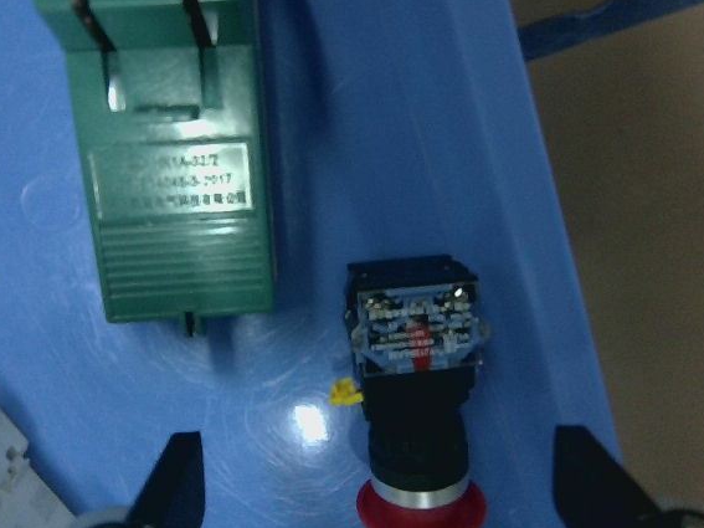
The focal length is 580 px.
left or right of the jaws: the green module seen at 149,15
left
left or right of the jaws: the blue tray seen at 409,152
right
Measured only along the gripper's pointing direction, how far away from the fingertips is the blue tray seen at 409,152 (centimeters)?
1.8
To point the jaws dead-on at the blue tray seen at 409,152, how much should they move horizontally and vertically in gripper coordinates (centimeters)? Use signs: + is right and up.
(1.1, 8.0)
